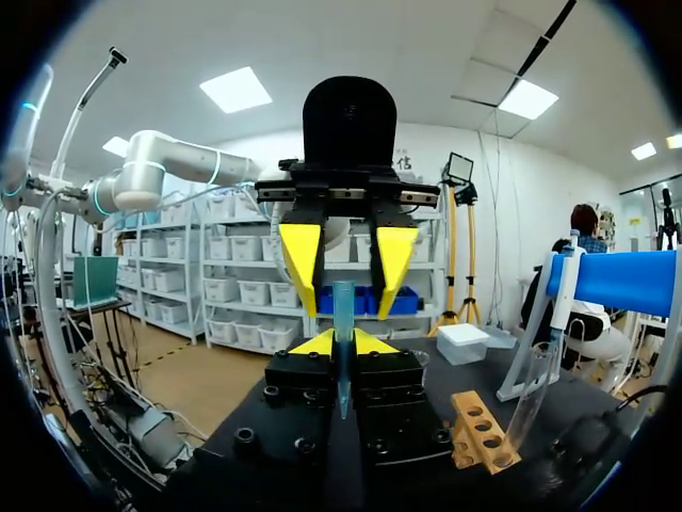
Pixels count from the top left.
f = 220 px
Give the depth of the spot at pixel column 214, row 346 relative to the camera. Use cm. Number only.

200.2

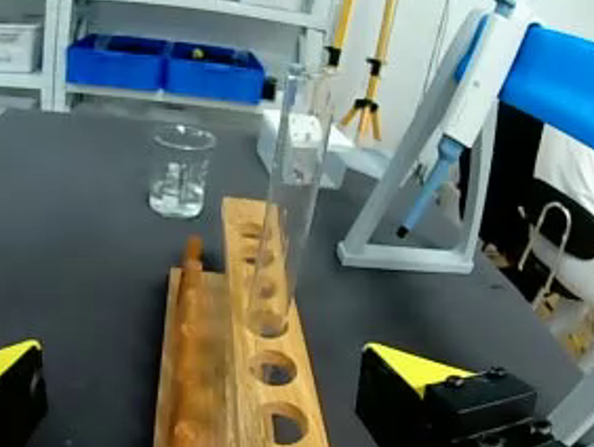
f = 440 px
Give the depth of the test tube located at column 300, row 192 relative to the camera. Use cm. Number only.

18.0

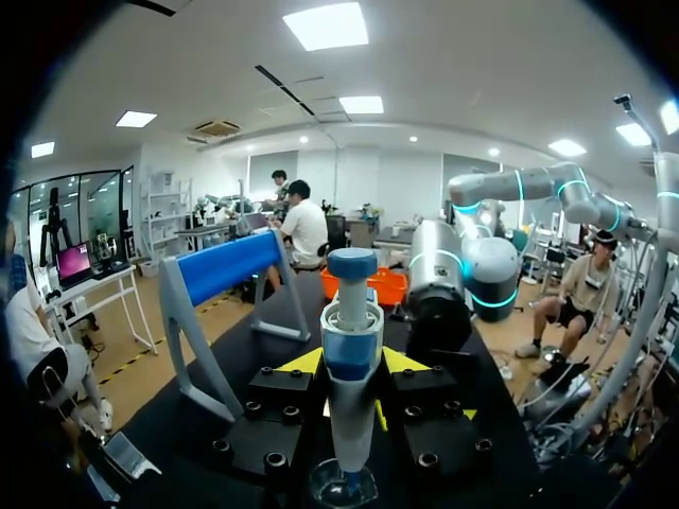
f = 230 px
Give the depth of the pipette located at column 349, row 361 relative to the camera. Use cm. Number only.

9.2

